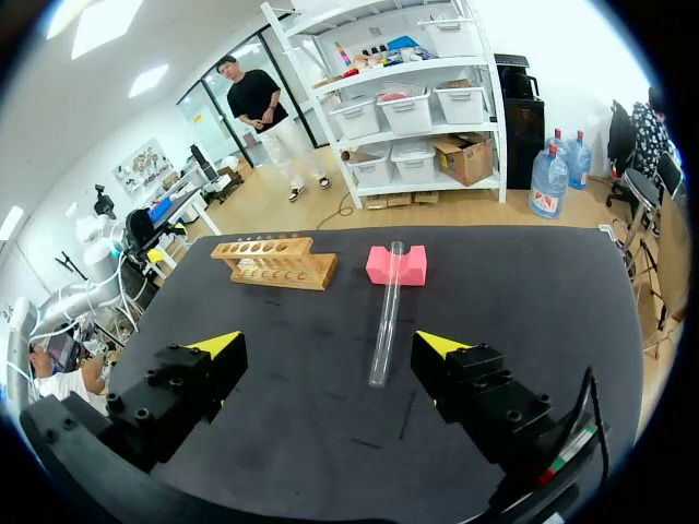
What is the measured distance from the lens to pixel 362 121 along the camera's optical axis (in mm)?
1286

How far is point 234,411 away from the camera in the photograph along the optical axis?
26.1 centimetres

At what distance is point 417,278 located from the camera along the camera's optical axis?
0.298m

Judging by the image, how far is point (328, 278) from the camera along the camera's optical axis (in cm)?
37.6

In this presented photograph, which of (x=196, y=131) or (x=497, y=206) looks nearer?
(x=497, y=206)

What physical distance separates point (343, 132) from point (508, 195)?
4.188ft

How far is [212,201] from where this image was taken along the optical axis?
376.3cm

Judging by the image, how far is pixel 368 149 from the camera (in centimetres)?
167.2

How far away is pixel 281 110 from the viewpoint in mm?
1772

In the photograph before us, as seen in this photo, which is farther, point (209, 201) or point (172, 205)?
point (209, 201)

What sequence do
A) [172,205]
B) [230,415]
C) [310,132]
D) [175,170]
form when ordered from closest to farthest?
[230,415]
[172,205]
[310,132]
[175,170]

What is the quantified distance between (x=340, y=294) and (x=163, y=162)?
510.8cm

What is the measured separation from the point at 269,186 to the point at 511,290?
318.1cm

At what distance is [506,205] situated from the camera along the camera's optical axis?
49.69 inches

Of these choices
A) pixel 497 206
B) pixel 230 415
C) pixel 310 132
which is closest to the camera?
pixel 230 415

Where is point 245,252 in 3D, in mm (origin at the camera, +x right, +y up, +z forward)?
(-154, 3, 373)

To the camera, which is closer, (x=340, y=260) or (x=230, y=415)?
(x=230, y=415)

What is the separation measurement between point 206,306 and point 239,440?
31.3 centimetres

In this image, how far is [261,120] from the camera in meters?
1.707

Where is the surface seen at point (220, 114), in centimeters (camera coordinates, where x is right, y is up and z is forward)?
(-221.8, 270.0, 342.8)

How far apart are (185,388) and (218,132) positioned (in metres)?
5.124

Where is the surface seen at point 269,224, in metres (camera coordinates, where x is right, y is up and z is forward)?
(-0.671, 0.304, 2.263)

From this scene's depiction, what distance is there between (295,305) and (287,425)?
193mm
